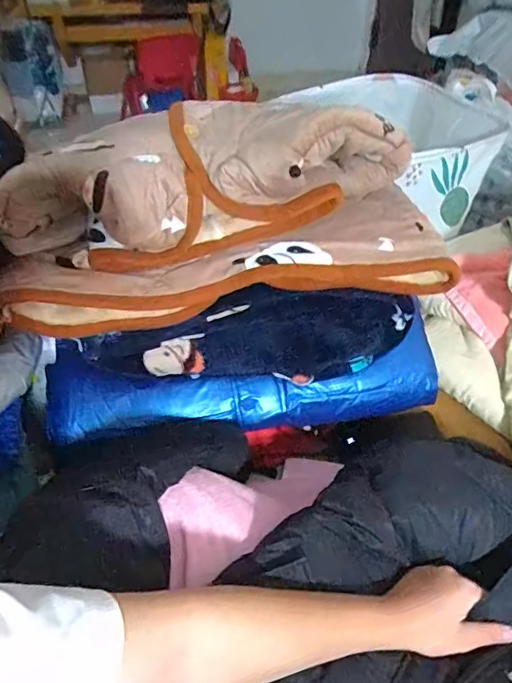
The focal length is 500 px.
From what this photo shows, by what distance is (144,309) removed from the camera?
0.491 meters

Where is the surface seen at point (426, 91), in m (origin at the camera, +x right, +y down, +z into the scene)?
(0.407, -0.597, 1.168)

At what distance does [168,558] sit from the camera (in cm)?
44.2

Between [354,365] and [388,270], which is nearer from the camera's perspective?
[388,270]

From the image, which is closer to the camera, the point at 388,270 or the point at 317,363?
the point at 388,270

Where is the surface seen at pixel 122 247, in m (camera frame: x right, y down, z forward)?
(-0.128, -0.090, 0.481)

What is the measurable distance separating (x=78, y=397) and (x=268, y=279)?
264 millimetres

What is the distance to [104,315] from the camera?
485 millimetres

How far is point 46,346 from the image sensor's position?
1.847ft

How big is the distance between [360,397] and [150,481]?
0.954ft

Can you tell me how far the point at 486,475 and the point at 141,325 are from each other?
0.396m

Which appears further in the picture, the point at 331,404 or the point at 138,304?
the point at 331,404

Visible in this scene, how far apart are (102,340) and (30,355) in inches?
2.94

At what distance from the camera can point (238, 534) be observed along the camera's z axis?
469 millimetres

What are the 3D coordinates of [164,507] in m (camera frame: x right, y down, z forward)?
(-0.082, 0.148, 0.450)

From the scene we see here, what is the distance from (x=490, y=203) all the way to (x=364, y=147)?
3.832ft

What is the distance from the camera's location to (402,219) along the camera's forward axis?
1.849 feet

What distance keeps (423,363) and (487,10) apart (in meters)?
1.498

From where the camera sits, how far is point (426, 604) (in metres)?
0.441

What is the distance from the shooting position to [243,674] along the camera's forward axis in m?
0.355

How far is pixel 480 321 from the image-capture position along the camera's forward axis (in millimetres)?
820

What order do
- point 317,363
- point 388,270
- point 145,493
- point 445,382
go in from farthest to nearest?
point 445,382 > point 317,363 > point 388,270 > point 145,493

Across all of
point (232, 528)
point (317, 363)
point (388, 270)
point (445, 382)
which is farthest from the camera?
point (445, 382)
